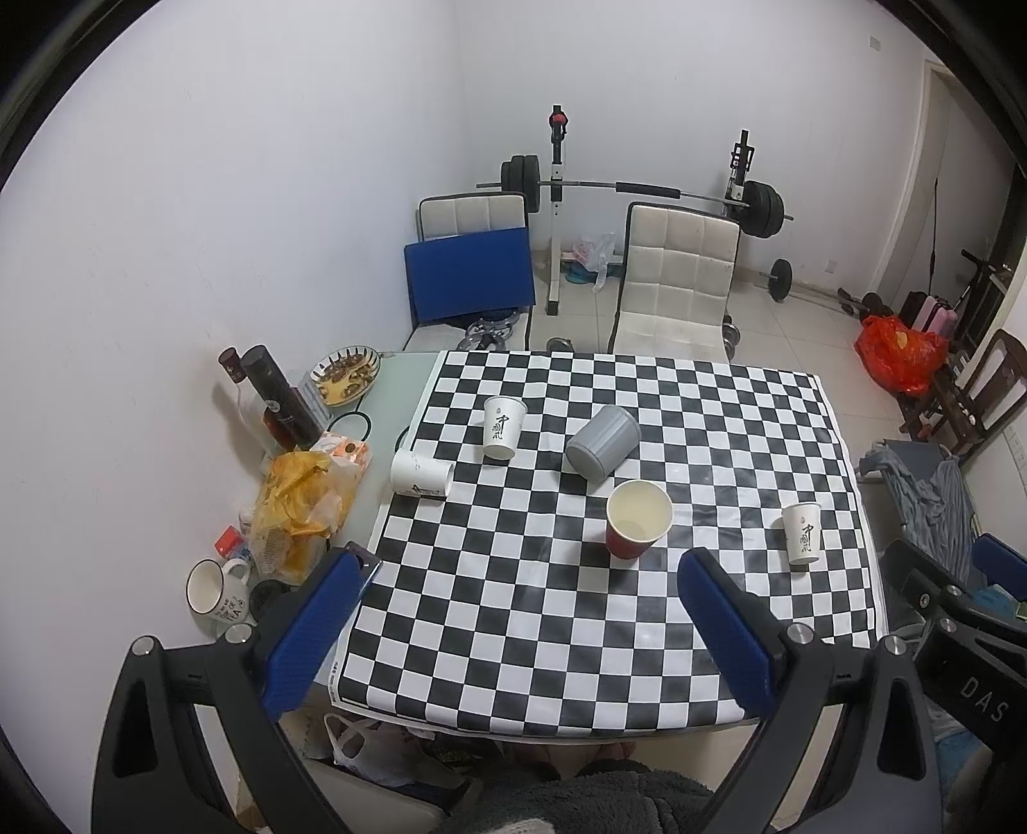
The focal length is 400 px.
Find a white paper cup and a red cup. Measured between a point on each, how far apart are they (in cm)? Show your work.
White paper cup: at (421, 473), depth ≈ 58.5 cm
Red cup: at (637, 518), depth ≈ 48.2 cm
Offset in the image plane ≈ 30.2 cm
Depth offset = 58.5 - 48.2 = 10.3 cm
Total distance = sqrt(offset in the image plane^2 + depth offset^2) = sqrt(30.2^2 + 10.3^2) = 31.9 cm
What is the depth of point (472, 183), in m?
1.88
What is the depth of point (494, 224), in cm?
126.7
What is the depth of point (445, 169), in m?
1.43
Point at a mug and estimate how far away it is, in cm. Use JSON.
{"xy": [214, 589], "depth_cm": 45.3}
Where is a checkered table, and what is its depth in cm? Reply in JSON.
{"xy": [578, 641], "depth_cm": 47.4}
